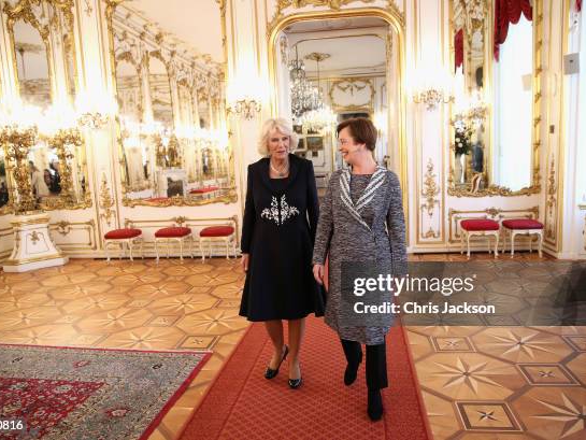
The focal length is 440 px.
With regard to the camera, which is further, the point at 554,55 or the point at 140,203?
the point at 140,203

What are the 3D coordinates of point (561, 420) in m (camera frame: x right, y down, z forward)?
(1.40, 1.04, 2.32)

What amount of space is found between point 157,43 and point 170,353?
5.31 m

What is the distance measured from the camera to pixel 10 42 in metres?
6.82

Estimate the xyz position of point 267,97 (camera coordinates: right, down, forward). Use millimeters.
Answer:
(-380, -1799, 6426)

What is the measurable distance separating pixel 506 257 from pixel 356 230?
4604 mm

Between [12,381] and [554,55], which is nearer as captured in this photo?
[12,381]

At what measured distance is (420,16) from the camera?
6083 mm

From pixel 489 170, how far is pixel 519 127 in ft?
2.40

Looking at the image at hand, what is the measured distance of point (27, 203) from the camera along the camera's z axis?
677 centimetres

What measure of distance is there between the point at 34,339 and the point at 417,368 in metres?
3.22

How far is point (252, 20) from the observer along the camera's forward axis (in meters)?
6.32

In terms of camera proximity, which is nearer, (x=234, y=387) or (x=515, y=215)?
(x=234, y=387)

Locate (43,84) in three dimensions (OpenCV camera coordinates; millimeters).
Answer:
(-3984, -2163, 6899)

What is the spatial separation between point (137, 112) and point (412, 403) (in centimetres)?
605

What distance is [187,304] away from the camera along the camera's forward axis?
4532mm

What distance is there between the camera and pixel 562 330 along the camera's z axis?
11.4 ft

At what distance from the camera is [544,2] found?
5.69 m

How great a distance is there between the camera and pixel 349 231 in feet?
7.24

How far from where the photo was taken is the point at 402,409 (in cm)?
245

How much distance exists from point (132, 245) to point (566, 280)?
19.4ft

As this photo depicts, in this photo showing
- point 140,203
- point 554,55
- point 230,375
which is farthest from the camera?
point 140,203

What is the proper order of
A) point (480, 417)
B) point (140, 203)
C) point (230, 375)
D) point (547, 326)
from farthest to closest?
1. point (140, 203)
2. point (547, 326)
3. point (230, 375)
4. point (480, 417)
